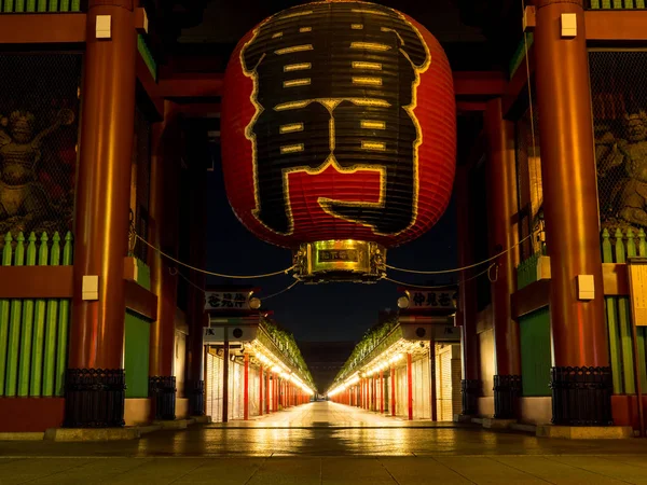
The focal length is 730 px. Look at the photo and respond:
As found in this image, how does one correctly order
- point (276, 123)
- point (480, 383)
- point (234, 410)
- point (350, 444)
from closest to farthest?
point (276, 123) < point (350, 444) < point (480, 383) < point (234, 410)

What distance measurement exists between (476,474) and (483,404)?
649 inches

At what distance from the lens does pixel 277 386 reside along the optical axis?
65.1 metres

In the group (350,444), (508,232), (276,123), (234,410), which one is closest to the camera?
(276,123)

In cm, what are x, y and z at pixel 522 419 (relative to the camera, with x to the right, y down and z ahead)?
(508, 453, 1866)

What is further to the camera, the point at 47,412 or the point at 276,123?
the point at 47,412

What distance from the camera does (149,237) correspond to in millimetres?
19578

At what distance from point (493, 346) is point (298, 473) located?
1531 cm

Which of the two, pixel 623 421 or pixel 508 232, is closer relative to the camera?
pixel 623 421

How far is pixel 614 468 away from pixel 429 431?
9.14 meters

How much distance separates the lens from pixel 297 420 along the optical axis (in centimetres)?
2939

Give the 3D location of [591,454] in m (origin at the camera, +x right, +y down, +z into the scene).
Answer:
(3.60, 2.84, 9.81)

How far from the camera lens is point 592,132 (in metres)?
15.3

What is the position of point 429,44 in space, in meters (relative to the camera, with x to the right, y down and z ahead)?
(1.40, -2.61, 9.63)

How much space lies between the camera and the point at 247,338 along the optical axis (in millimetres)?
30219

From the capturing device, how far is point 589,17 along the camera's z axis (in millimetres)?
16000

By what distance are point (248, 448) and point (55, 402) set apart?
5.38 meters

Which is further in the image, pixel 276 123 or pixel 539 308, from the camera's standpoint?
pixel 539 308

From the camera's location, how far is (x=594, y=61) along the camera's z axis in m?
16.6

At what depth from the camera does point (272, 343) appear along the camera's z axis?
136ft

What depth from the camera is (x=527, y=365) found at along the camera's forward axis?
61.1 ft

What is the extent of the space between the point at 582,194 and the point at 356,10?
7604 mm

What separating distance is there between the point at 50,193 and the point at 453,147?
10072mm
